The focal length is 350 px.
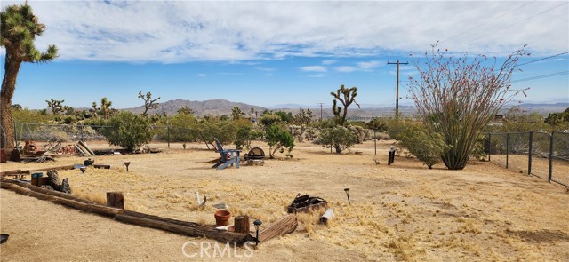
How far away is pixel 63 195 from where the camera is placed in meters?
9.08

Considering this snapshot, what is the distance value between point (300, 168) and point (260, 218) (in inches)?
367

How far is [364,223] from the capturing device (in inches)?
293

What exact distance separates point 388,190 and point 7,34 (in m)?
21.9

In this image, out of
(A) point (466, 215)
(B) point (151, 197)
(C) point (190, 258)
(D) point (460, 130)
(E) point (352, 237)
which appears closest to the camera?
(C) point (190, 258)

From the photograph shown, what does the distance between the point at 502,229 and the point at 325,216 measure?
11.8 ft

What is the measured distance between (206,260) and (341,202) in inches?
199

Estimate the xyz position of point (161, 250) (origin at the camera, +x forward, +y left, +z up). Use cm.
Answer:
(560, 199, -193)

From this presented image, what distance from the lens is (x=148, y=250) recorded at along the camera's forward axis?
5605 millimetres

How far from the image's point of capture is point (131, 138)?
23.7 m

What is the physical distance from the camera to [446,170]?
53.6 ft

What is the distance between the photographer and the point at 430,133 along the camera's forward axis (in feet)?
60.5

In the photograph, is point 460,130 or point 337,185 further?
point 460,130

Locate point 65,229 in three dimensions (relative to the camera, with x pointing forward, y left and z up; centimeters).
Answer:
(666, 423, -190)

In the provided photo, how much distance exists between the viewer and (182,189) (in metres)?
11.0

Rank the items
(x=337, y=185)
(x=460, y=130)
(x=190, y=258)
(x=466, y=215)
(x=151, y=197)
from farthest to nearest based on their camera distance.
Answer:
1. (x=460, y=130)
2. (x=337, y=185)
3. (x=151, y=197)
4. (x=466, y=215)
5. (x=190, y=258)

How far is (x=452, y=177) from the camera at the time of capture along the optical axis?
13859 mm

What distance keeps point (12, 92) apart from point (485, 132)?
31301 millimetres

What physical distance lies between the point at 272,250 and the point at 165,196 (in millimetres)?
5409

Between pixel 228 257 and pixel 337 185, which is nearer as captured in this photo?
pixel 228 257

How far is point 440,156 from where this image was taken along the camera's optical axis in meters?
17.7

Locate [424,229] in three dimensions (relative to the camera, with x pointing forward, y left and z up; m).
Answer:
(7.08, -2.87, -2.02)
